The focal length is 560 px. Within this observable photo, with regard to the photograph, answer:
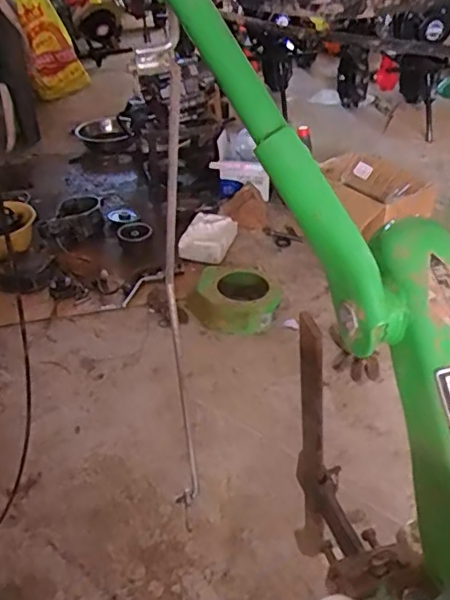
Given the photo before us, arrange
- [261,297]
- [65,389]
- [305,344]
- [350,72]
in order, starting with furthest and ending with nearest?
[350,72] → [261,297] → [65,389] → [305,344]

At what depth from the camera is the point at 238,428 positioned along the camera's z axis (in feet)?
3.803

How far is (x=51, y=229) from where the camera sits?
148.2cm

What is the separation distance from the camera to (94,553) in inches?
38.00

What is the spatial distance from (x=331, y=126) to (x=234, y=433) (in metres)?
1.431

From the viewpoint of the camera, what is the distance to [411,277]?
0.385m

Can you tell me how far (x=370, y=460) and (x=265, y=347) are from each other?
0.329m

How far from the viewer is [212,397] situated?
1.207m

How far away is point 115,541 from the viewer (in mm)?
976

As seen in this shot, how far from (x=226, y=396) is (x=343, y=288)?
0.850 metres

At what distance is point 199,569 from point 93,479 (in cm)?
25.7

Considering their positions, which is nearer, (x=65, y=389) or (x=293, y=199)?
(x=293, y=199)

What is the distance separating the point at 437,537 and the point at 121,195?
1.464 m

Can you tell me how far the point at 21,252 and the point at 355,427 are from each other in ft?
3.057

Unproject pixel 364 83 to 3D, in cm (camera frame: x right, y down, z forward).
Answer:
(56.3, -87.6, 225.5)

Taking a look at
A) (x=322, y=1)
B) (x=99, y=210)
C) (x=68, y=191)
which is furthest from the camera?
(x=68, y=191)

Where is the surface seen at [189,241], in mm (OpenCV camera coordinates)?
(-92, -152, 1458)

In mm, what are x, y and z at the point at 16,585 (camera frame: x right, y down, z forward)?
(-343, 470, 930)

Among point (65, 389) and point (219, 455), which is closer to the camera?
point (219, 455)

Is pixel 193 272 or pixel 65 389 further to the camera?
pixel 193 272

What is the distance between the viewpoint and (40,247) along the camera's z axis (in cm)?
146.4

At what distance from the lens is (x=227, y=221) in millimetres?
1572

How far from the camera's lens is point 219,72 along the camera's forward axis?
41.1 cm
